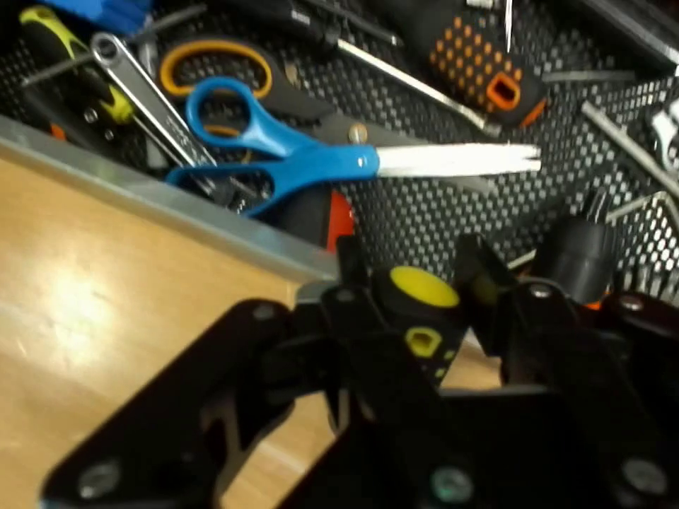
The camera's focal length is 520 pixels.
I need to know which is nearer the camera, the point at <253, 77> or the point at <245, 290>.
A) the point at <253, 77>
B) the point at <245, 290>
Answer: B) the point at <245, 290>
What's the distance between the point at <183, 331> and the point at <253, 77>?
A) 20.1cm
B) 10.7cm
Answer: A) 20.1cm
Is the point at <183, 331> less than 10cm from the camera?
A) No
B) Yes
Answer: A) No
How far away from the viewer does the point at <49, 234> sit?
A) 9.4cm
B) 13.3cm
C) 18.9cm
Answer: C) 18.9cm
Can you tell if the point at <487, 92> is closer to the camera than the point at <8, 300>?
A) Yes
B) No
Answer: B) No
